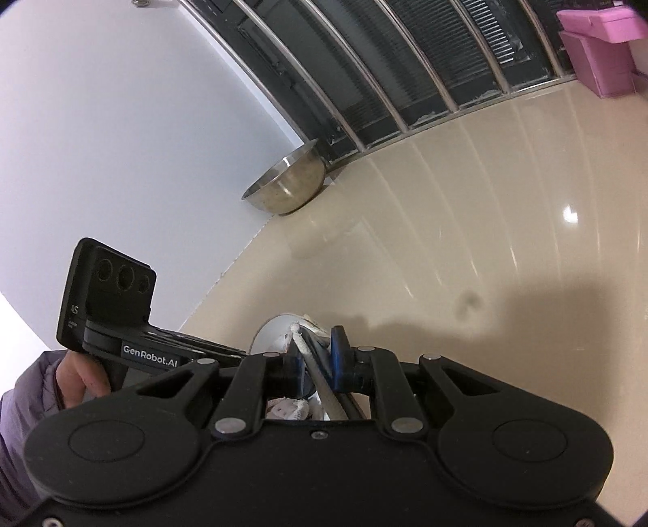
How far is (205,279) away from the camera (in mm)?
628

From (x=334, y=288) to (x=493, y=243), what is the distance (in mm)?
172

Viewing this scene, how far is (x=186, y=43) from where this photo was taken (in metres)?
0.619

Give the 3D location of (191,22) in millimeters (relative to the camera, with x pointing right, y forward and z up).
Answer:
(-383, 622, 739)

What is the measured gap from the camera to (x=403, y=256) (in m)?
0.289

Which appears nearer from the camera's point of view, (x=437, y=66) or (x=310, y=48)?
(x=437, y=66)

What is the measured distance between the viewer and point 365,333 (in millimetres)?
243

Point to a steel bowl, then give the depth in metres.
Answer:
[287, 191], 0.621 metres

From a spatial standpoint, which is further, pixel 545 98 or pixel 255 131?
pixel 255 131

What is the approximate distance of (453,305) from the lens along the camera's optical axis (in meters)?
0.204

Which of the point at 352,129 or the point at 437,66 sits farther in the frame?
the point at 352,129

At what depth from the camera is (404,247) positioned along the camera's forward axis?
301mm

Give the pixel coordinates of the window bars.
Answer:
(423, 61)

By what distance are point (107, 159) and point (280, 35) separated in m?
0.476

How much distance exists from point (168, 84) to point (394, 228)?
669mm

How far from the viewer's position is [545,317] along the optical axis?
143 millimetres

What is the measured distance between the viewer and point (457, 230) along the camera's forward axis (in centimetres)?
26.3

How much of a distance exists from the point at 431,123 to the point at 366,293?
17.61 inches

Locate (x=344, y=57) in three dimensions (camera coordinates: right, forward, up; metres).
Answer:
(0.057, 0.542, 0.457)
